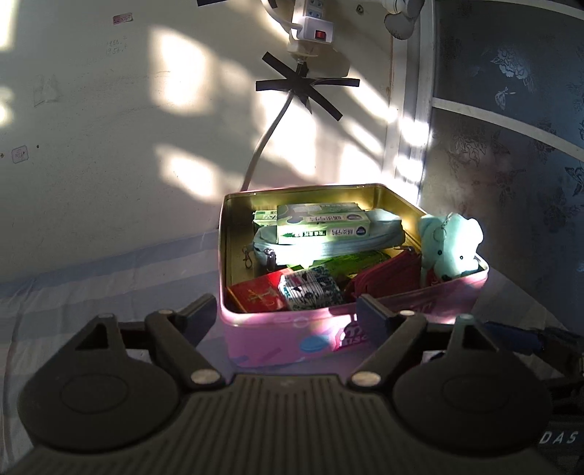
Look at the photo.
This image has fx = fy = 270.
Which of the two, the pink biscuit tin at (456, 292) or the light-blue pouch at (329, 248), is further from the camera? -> the light-blue pouch
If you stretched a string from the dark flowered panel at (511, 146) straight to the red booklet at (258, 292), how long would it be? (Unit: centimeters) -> 53.0 centimetres
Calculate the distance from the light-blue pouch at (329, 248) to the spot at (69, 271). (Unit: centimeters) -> 42.6 centimetres
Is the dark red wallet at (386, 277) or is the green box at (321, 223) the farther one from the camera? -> the green box
